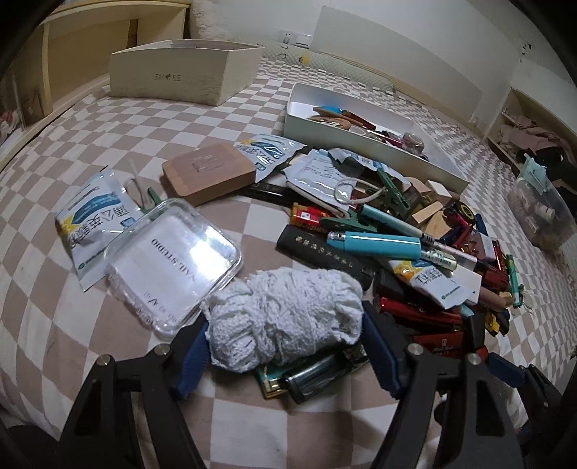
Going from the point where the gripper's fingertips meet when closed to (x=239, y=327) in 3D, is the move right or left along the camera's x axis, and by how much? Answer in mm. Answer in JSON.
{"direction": "left", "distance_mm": 20}

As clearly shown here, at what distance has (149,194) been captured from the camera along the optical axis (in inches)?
5.97

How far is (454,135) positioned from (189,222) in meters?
1.178

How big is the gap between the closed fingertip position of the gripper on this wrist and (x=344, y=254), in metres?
0.061

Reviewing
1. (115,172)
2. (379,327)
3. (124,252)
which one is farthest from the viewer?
(115,172)

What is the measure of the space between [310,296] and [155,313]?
8.4 centimetres

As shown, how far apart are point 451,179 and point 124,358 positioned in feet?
1.385

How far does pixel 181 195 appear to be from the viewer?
153 millimetres

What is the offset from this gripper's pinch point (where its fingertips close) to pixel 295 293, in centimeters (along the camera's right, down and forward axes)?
(0.4, -1.4, -3.1)

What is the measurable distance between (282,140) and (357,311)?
0.215 metres

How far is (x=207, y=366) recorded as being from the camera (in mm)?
99

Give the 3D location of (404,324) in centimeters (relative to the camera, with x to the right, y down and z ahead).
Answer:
(8.4, 5.5, 13.5)

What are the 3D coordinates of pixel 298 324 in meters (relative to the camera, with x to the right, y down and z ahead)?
(0.005, 0.034, 0.093)

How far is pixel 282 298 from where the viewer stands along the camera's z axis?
0.097 m

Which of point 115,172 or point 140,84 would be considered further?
point 140,84

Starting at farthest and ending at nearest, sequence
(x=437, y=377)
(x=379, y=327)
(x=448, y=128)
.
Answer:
(x=448, y=128) → (x=379, y=327) → (x=437, y=377)

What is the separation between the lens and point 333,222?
0.174 meters

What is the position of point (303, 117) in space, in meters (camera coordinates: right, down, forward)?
(0.033, -0.249, 0.371)

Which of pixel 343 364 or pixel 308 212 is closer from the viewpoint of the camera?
pixel 343 364

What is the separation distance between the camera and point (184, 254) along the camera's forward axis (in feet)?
0.425

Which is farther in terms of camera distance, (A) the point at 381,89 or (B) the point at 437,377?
(A) the point at 381,89

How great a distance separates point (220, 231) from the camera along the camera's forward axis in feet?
0.480

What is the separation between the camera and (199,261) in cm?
13.1

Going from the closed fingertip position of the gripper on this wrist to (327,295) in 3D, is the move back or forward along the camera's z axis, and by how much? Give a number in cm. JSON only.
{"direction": "back", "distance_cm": 2.9}

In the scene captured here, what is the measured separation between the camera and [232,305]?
0.095 meters

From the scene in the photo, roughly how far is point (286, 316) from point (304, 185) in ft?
0.425

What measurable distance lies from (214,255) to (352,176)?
0.162 meters
